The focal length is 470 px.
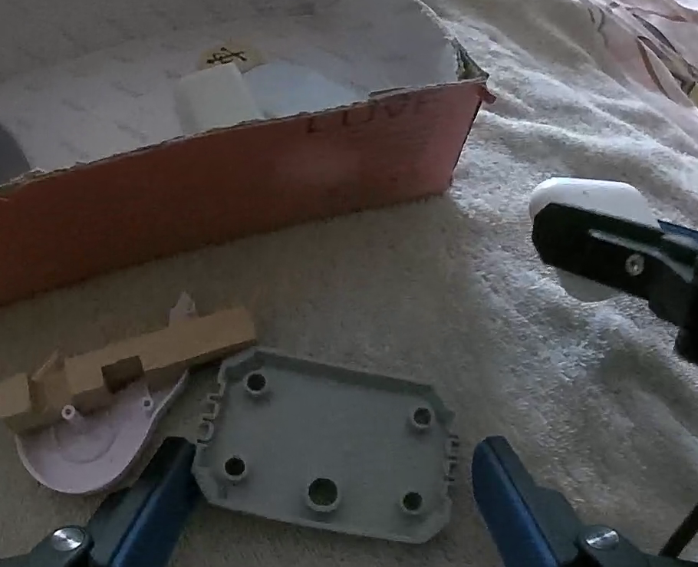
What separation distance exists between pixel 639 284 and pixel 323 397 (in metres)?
0.09

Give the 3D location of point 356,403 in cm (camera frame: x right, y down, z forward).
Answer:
(0.2, 3.1, 12.1)

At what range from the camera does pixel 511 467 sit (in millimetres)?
95

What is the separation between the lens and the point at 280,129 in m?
0.12

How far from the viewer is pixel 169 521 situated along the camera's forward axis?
0.08m

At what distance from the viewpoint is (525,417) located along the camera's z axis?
0.13m

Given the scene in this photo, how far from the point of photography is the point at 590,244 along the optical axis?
113 millimetres

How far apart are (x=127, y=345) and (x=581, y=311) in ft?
0.49

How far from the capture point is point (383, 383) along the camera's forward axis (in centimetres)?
12.4

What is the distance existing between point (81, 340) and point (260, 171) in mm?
75

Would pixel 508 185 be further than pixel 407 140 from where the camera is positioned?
Yes

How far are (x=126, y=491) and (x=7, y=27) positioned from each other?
24.6 cm

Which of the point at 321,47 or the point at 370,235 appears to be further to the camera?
the point at 321,47

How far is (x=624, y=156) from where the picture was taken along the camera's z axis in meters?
0.21

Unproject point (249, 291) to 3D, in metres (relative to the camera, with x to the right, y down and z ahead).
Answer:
(-0.031, 0.002, 0.145)

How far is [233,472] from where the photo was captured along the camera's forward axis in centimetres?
10.7

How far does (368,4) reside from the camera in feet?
0.66

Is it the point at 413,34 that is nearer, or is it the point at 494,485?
the point at 494,485

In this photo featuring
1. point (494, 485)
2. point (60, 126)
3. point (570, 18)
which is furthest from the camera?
point (570, 18)

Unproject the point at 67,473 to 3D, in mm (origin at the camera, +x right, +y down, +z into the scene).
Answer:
(-74, 49, 101)

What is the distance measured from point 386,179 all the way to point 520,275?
59 millimetres

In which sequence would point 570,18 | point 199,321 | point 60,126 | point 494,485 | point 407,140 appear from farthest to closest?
point 570,18 → point 60,126 → point 407,140 → point 199,321 → point 494,485

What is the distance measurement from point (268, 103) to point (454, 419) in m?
0.13
